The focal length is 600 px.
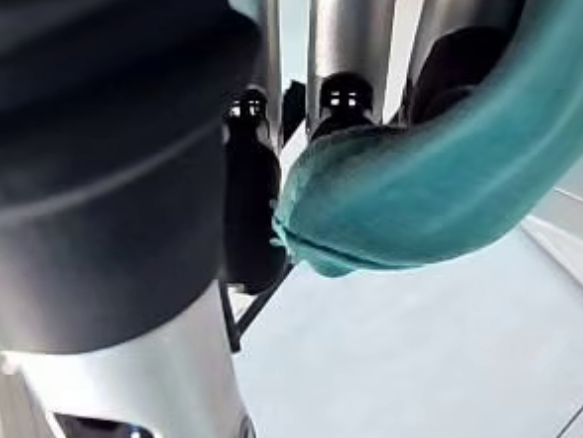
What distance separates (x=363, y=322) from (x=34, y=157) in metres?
0.556

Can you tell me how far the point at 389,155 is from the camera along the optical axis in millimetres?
88

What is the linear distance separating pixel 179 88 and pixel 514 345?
0.759m

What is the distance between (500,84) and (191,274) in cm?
4.5

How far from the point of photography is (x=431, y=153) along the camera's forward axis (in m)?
0.085

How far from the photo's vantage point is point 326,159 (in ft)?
0.311

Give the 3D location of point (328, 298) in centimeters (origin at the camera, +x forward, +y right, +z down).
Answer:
(54.7, 3.2, 7.1)

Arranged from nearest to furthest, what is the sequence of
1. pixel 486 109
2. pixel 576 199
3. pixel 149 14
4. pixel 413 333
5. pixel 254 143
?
pixel 149 14
pixel 486 109
pixel 254 143
pixel 576 199
pixel 413 333

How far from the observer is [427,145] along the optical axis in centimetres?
8.5

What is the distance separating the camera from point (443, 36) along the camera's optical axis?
9.6cm

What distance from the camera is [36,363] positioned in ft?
0.205

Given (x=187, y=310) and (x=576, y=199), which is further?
(x=576, y=199)

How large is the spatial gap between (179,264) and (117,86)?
20 mm

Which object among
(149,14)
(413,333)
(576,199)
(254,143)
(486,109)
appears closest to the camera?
(149,14)

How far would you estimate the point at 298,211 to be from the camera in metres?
0.096

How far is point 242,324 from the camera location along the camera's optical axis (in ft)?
1.651

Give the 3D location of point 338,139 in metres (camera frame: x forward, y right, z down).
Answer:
(0.096, 0.007, -0.013)

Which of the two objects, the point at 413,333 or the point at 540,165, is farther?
the point at 413,333

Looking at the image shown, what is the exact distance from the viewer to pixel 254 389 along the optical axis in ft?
1.805

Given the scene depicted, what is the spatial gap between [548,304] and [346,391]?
0.287 meters

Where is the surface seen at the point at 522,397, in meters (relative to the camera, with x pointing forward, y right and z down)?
(0.797, 0.296, 0.229)

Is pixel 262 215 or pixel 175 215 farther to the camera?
pixel 262 215
